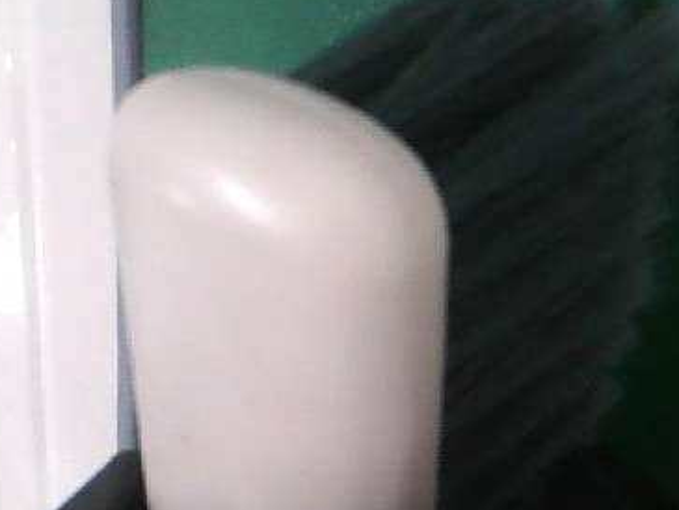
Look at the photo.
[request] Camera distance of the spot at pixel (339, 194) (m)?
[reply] 0.079 m or so.
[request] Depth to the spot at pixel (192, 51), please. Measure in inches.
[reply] It's about 6.4 in away.
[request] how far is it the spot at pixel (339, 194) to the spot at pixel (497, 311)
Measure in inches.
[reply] My estimate is 1.7 in.
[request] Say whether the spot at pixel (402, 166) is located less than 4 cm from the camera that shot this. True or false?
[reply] false
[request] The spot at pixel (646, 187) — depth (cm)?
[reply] I'd say 12.0 cm.
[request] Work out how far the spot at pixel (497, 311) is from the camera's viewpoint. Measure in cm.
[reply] It's about 11.6 cm away.
